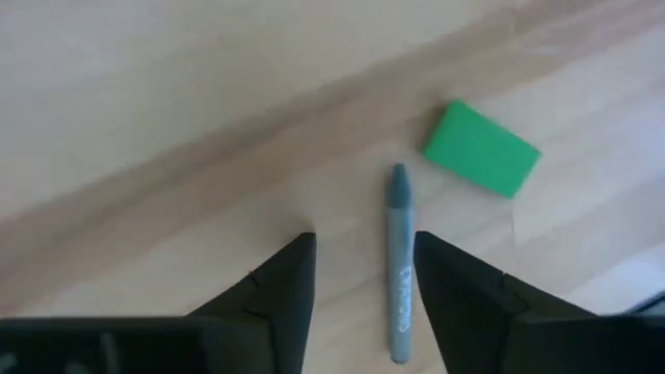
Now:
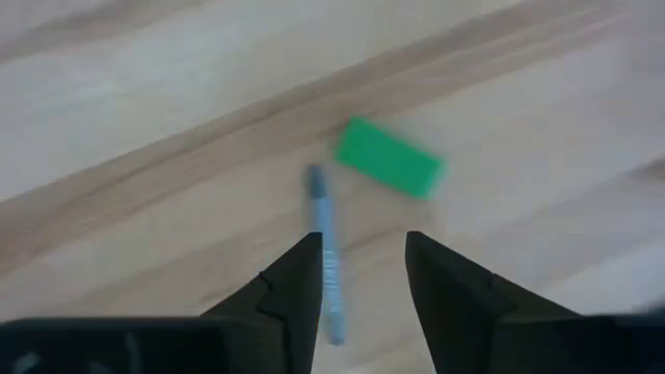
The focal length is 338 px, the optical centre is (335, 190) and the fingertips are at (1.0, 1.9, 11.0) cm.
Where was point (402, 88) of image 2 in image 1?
[505, 62]
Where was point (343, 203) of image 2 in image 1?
[424, 207]
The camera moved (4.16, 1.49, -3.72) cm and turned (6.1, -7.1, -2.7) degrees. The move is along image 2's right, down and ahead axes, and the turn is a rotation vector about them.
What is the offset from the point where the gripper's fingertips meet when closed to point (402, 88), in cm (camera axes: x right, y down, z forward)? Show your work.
Match in image 1: (505, 62)
Lens distortion: small
Corrected for the turn = (505, 62) rotated by (-6.1, 7.1, 2.7) degrees = (560, 103)
Disparity in x = 560 - 402 = 158 px
Pixels from centre = 560 - 335 = 225 px
Depth = (focal length * move right - pixels from centre * move ahead) / disparity = (338 * 4.16 - 225 * (-3.72)) / 158 = (1406.08 - (-837)) / 158 = 2243.08 / 158 = 14.2 cm
Right of the camera = (x - centre x) * depth / focal length = (402 - 335) * 14.2 / 338 = 2.8 cm
Down from the camera = (y - centre y) * depth / focal length = (88 - 190) * 14.2 / 338 = -4.3 cm
From the fingertips = (right, down, depth) - fingertips = (2.8, -4.3, 14.2) - (1.0, 1.9, 11.0) = (1.8, -6.2, 3.2) cm
Between the fingers? no
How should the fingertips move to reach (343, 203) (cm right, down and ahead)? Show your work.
Match in image 1: (424, 207)
Lens distortion: small
Corrected for the turn = (424, 207) rotated by (-6.1, 7.1, 2.7) degrees = (470, 250)
Disparity in x = 470 - 343 = 127 px
Pixels from centre = 470 - 335 = 135 px
Depth = (focal length * move right - pixels from centre * move ahead) / disparity = (338 * 4.16 - 135 * (-3.72)) / 127 = (1406.08 - (-502.2)) / 127 = 1908.28 / 127 = 15.0 cm
Right of the camera = (x - centre x) * depth / focal length = (343 - 335) * 15.0 / 338 = 0.4 cm
Down from the camera = (y - centre y) * depth / focal length = (203 - 190) * 15.0 / 338 = 0.6 cm
From the fingertips = (right, down, depth) - fingertips = (0.4, 0.6, 15.0) - (1.0, 1.9, 11.0) = (-0.6, -1.3, 4.0) cm
Between the fingers? no
